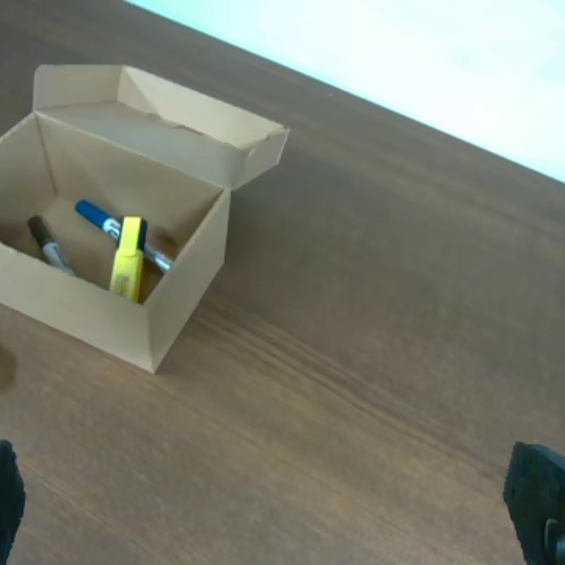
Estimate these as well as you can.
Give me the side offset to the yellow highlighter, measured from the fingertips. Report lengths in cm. left: 12.6
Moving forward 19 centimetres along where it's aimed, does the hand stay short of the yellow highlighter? yep
